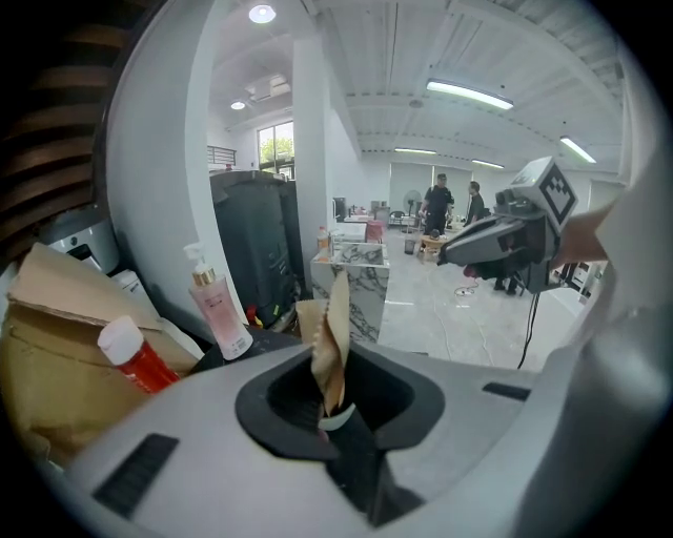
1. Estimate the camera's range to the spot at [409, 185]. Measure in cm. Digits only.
484.0
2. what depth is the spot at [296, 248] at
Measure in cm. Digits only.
139.4
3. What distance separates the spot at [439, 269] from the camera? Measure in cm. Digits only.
281.2
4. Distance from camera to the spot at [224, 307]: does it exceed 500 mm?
no
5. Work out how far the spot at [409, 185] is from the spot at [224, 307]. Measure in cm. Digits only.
607.0
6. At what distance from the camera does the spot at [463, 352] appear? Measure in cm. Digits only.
123.1
